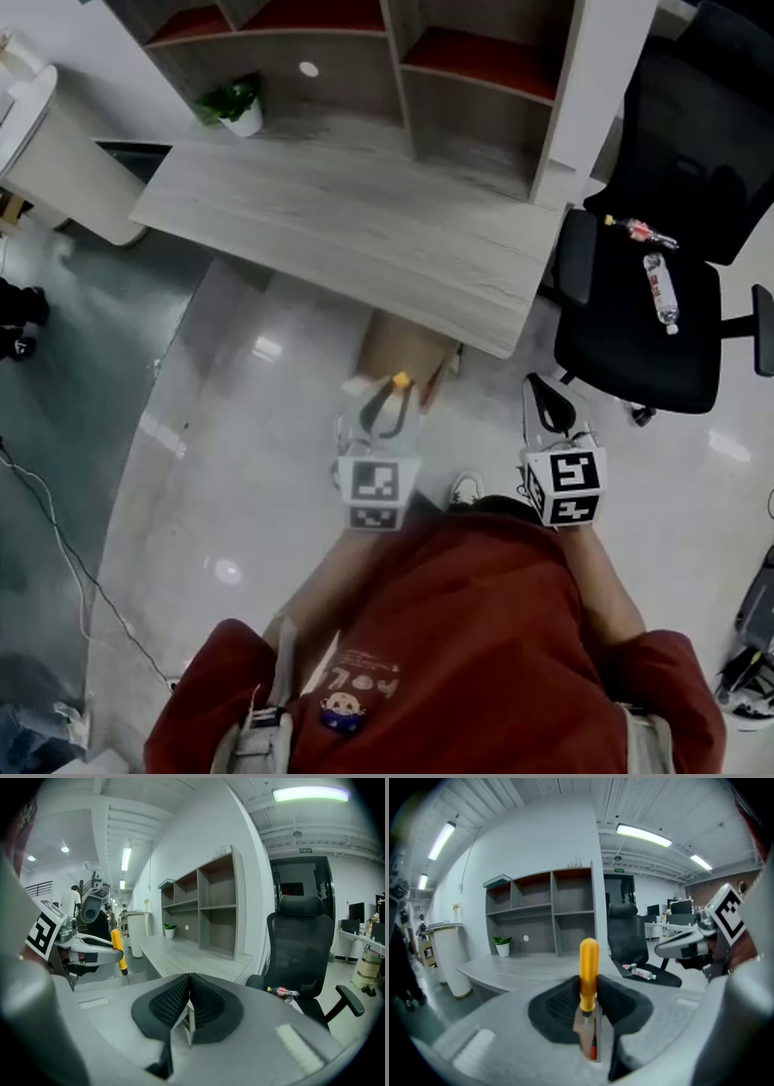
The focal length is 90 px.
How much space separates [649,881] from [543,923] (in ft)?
13.077

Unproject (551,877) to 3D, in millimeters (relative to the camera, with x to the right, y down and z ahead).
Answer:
(-203, -321, 486)

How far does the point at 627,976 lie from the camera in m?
0.424

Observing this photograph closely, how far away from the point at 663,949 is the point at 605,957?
1.284ft

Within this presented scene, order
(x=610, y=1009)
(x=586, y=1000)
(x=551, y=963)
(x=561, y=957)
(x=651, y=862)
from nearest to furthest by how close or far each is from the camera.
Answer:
(x=610, y=1009) < (x=586, y=1000) < (x=551, y=963) < (x=561, y=957) < (x=651, y=862)

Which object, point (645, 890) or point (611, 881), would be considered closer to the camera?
point (645, 890)

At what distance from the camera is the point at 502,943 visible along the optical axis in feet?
1.669

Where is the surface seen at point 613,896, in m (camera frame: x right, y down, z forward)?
(1.130, -1.340, 3.405)

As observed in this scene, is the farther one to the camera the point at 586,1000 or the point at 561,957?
the point at 561,957

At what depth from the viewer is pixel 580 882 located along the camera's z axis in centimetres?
60.4

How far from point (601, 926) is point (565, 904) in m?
0.296

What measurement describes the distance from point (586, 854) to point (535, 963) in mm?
828

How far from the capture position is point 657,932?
2.990m

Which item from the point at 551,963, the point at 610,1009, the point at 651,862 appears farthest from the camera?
the point at 651,862

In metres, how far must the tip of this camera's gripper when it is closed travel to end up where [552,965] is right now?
0.392

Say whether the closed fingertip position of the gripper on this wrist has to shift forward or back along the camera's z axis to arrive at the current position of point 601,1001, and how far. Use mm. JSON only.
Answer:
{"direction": "back", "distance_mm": 24}

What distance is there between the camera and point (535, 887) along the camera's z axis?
0.606 metres

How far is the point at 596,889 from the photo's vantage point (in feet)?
1.993

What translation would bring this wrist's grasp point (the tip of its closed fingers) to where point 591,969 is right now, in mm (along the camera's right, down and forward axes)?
(-1, -13, -19)

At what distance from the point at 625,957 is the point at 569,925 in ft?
2.093

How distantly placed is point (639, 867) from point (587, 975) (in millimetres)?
3830

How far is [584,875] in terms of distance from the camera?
559mm

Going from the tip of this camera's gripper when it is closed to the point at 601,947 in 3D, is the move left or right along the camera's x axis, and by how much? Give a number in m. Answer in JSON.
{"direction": "right", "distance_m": 0.118}

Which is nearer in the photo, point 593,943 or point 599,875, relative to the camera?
point 593,943

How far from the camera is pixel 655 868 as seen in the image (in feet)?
7.714

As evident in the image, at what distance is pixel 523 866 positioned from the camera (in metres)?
0.568

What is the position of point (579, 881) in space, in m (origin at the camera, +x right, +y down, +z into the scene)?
(-0.033, -0.353, 0.602)
